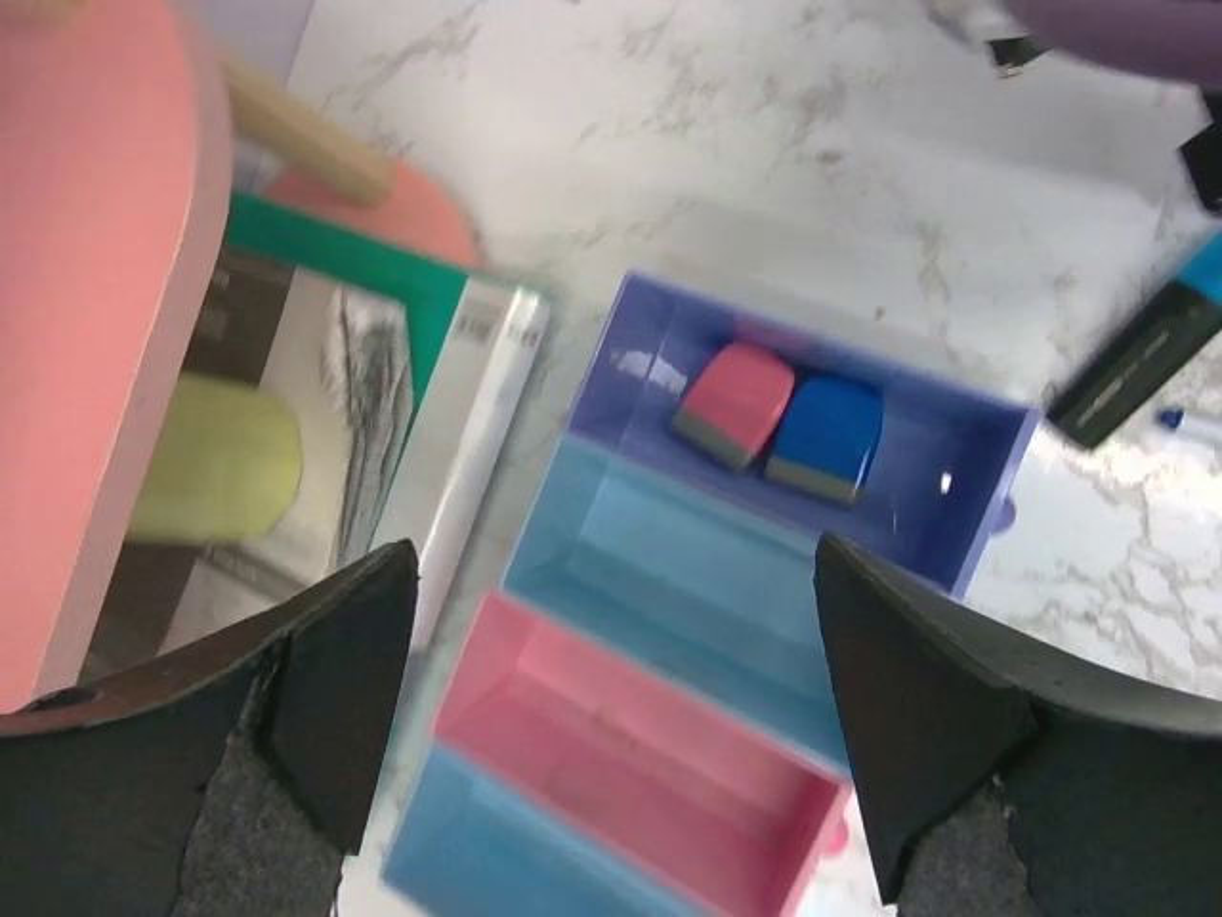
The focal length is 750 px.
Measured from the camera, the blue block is 13 inches away.
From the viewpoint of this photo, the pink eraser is 13 inches away.
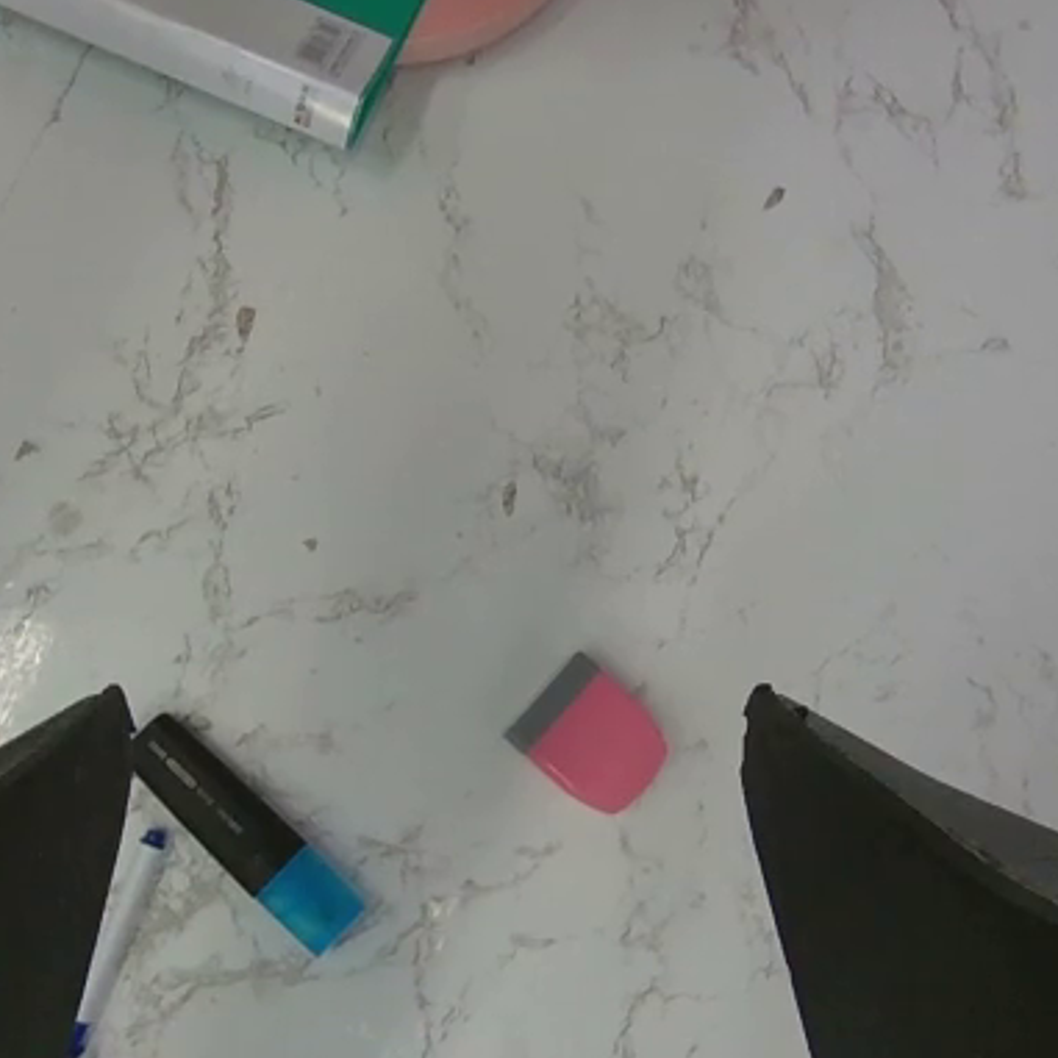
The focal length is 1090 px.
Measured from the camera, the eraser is 16 inches away.
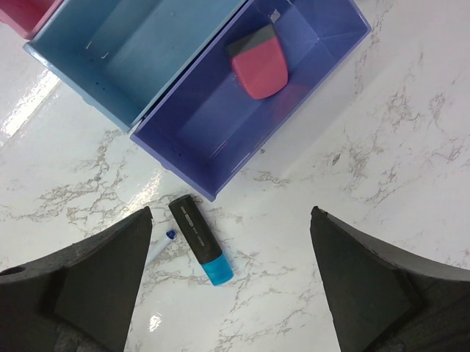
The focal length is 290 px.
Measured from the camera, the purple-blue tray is 11 inches away.
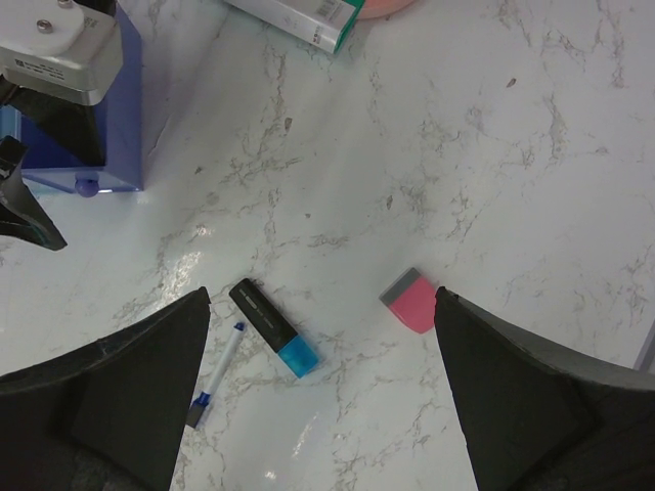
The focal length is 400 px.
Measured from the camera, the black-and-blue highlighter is 15 inches away.
